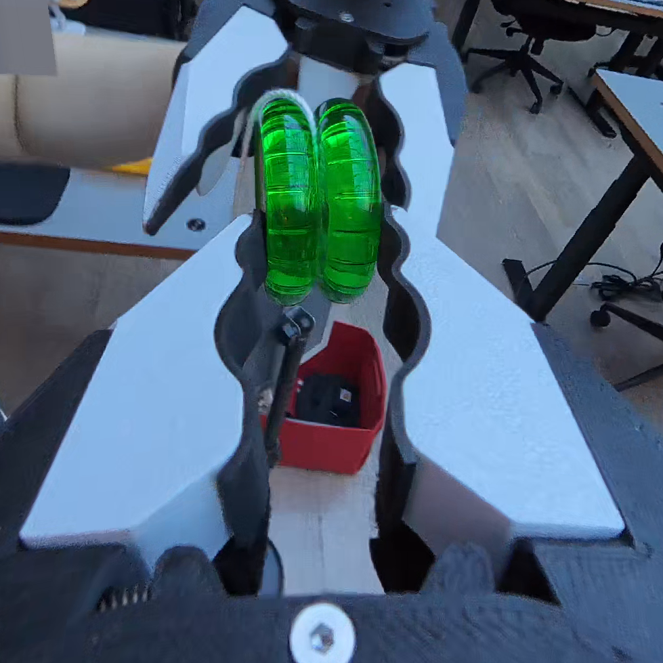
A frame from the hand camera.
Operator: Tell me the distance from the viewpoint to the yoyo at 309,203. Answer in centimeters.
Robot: The yoyo at 309,203 sits about 12.7cm away.
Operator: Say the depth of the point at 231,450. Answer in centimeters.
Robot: 7.5cm, roughly.
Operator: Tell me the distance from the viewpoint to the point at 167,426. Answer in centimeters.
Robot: 7.8cm, roughly.
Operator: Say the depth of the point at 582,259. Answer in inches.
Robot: Looks like 69.7in.
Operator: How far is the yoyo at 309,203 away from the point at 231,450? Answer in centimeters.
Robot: 7.0cm
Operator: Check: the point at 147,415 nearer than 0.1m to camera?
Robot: Yes
